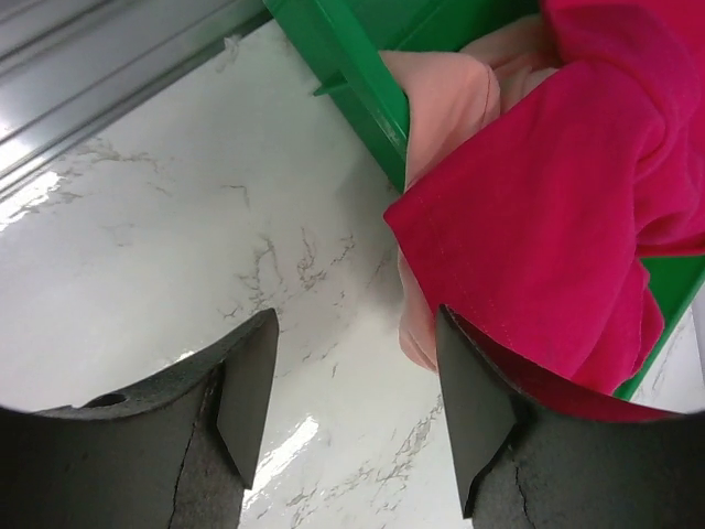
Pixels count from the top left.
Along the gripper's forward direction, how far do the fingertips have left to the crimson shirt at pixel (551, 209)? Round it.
Around 4 centimetres to go.

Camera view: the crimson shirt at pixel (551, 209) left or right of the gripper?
Right, judging by the image.

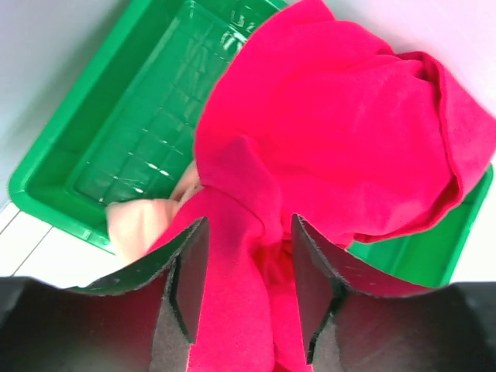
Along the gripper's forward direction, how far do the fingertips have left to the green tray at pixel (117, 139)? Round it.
Around 13 centimetres to go.

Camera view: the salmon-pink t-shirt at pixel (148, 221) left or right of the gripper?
Left, judging by the image.

